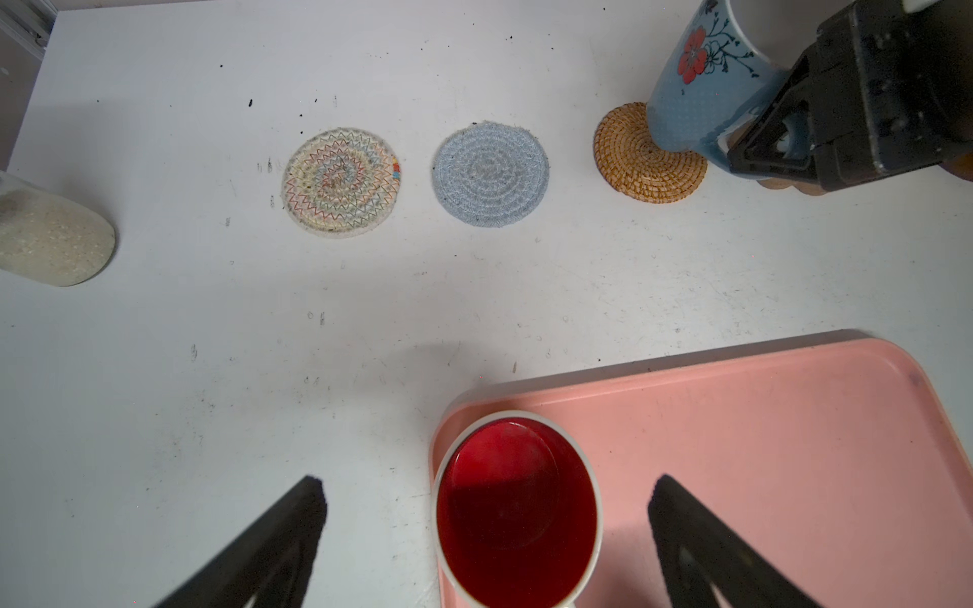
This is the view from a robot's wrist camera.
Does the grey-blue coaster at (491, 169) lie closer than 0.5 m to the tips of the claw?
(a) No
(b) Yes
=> b
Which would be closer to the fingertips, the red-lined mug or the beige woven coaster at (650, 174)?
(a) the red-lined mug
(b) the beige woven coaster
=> a
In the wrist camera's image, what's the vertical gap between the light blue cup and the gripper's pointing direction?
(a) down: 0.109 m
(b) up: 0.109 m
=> b
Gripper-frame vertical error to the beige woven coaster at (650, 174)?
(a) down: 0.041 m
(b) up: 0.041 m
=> b
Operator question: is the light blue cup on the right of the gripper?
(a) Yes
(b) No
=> a
